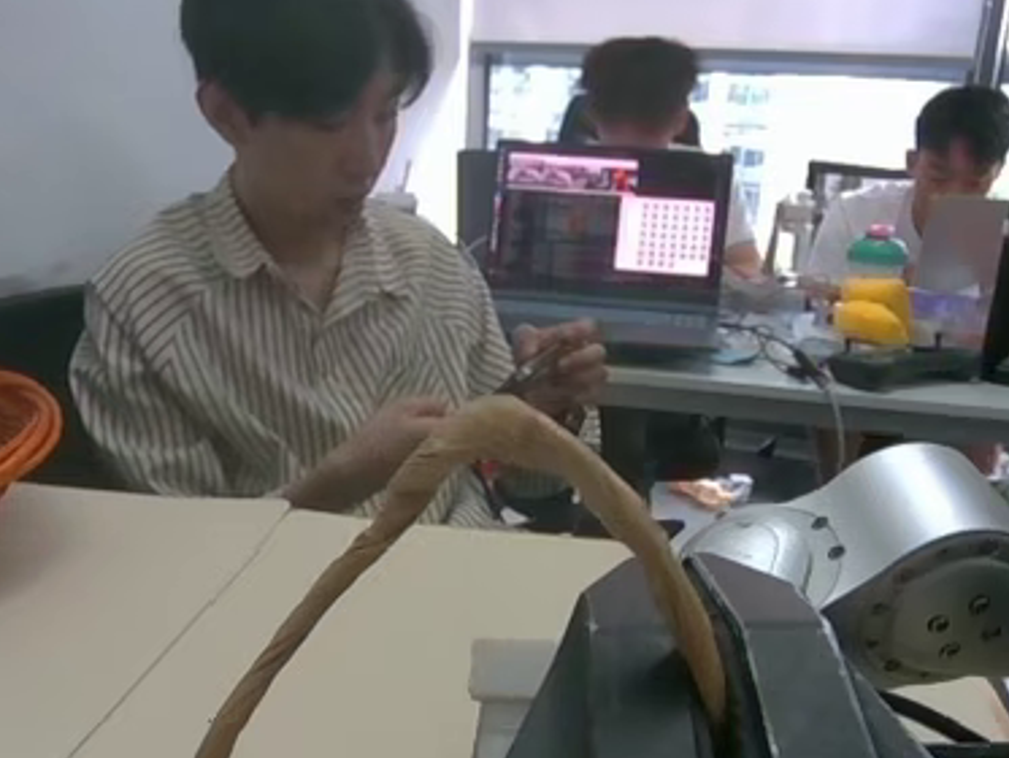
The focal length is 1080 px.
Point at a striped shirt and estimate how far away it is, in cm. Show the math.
Location: (217, 385)
Edge pixels: (82, 413), (447, 241)
Span in pixels = √((447 - 82)² + (413 - 241)²) = 403 px
Real span ≈ 38.8 cm
Depth = focal length · real span / span in pixels = 1080 · 38.8 / 403 = 104.0 cm
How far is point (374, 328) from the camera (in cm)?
102.2
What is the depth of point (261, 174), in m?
0.928
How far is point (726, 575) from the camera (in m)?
0.086
